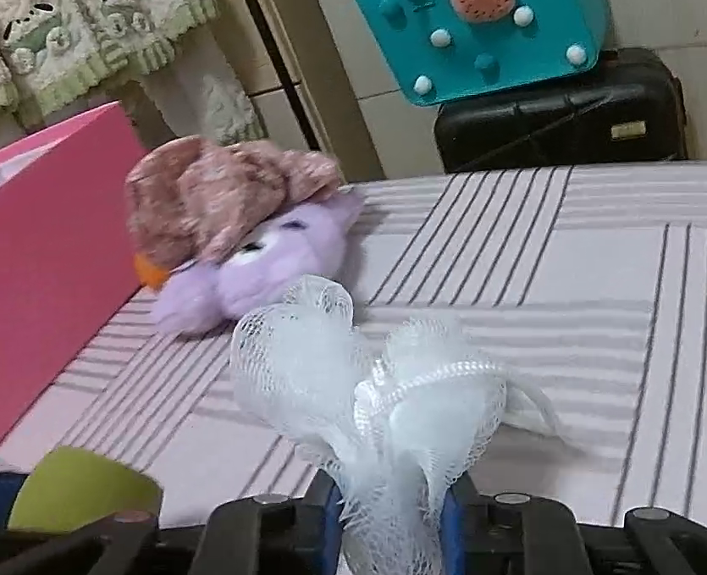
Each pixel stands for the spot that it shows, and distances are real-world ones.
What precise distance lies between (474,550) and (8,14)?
1.133 meters

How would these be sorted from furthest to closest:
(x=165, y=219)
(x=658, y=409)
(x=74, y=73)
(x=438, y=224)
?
(x=74, y=73), (x=438, y=224), (x=165, y=219), (x=658, y=409)

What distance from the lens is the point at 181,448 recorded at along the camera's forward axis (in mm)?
248

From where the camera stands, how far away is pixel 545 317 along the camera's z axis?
23.6 cm

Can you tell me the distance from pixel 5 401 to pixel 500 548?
305 mm

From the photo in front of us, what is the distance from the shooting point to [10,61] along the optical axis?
0.923 m

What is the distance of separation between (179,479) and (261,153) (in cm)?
15.9

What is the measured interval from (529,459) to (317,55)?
1.242 metres

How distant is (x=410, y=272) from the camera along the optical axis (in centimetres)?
29.7

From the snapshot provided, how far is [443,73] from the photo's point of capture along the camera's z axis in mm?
854

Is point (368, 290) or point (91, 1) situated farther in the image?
point (91, 1)

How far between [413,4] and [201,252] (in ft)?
2.107

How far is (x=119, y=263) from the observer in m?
0.383

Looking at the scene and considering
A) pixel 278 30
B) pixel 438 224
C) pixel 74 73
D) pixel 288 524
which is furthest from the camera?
pixel 278 30

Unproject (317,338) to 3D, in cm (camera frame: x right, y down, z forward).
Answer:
(-0.9, 1.2, 15.6)

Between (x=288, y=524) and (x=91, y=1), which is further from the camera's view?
(x=91, y=1)

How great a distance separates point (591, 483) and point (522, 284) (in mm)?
109

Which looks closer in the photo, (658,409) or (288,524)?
(288,524)

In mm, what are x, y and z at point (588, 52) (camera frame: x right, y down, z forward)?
(304, -313, 753)

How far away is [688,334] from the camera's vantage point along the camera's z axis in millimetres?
201

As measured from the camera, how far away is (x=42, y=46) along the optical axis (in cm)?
94.8

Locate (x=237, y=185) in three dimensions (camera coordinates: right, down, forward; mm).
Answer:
(-53, -47, 285)

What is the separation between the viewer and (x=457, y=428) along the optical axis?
128 mm
